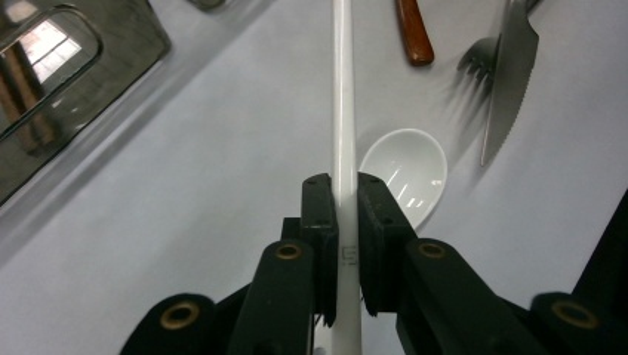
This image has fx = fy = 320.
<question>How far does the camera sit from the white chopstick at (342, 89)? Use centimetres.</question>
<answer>10.8</answer>
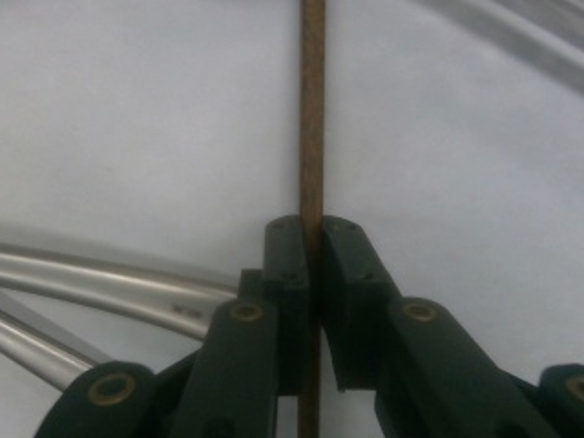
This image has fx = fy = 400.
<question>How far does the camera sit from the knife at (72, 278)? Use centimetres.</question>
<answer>10.3</answer>
